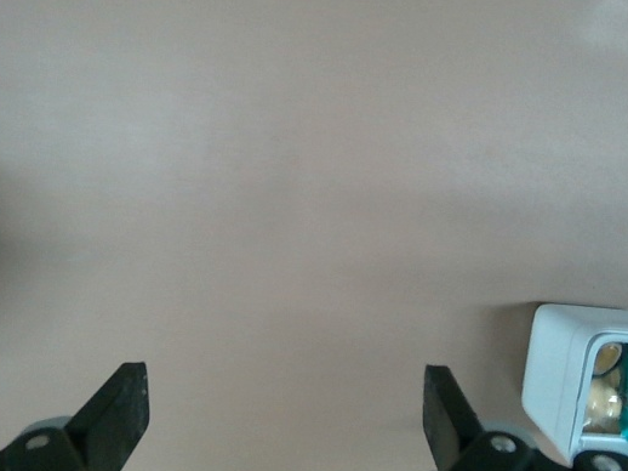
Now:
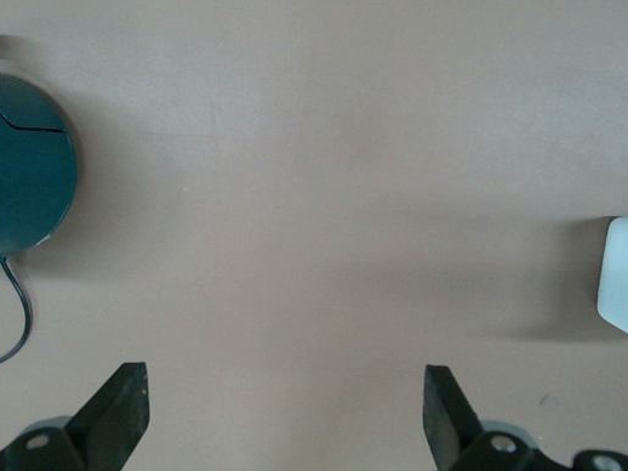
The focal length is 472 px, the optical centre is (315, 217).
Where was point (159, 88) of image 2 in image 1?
[44, 148]
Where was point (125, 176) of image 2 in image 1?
[5, 243]
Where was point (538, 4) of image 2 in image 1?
[461, 73]
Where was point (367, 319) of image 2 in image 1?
[273, 405]
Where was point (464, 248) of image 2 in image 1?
[380, 331]
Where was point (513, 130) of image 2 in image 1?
[433, 206]
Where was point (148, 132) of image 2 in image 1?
[31, 197]
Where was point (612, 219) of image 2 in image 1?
[539, 305]
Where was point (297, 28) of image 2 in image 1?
[198, 89]
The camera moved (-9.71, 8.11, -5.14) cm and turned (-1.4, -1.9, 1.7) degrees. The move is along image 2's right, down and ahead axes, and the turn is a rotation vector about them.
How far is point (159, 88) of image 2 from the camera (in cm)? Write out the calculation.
Same point in image 1: (44, 148)
Lens distortion: small
Corrected for the turn = (44, 148) rotated by (1.4, 1.9, -1.7) degrees = (61, 145)
Disparity in x = 61 - 159 = -98 px
Pixels from centre = 61 - 315 = -254 px
Depth = (focal length * move right - pixels from centre * move ahead) / disparity = (472 * (-9.71) - (-254) * (-5.14)) / (-98) = (-4583.12 - 1305.56) / (-98) = -5888.68 / (-98) = 60.1 cm
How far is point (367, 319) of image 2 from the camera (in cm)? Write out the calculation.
Same point in image 1: (273, 405)
Lens distortion: small
Corrected for the turn = (273, 405) rotated by (1.4, 1.9, -1.7) degrees = (294, 392)
Disparity in x = 294 - 367 = -73 px
Pixels from centre = 294 - 315 = -21 px
Depth = (focal length * move right - pixels from centre * move ahead) / disparity = (472 * (-9.71) - (-21) * (-5.14)) / (-73) = (-4583.12 - 107.94) / (-73) = -4691.06 / (-73) = 64.3 cm
